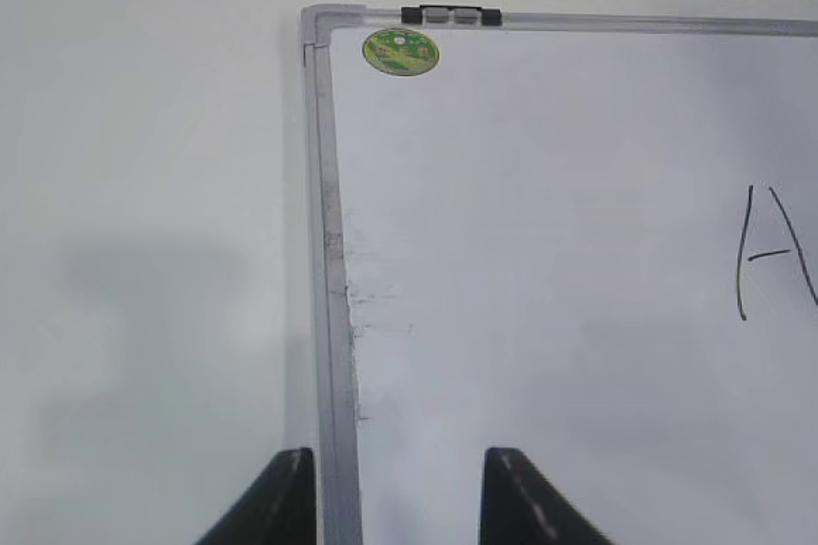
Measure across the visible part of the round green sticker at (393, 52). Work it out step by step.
Actual size: about 5.4 cm
Edges: (363, 52), (438, 52)
Size in pixels = 438 - 363 = 75 px
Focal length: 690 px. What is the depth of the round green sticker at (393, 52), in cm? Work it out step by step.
Depth = focal length * actual size / size in pixels = 690 * 5.4 / 75 = 49.7 cm
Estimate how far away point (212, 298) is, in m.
0.378
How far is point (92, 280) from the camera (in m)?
0.379
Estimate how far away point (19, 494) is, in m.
0.312
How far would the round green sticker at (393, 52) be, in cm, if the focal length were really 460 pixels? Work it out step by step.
Depth = focal length * actual size / size in pixels = 460 * 5.4 / 75 = 33.1 cm
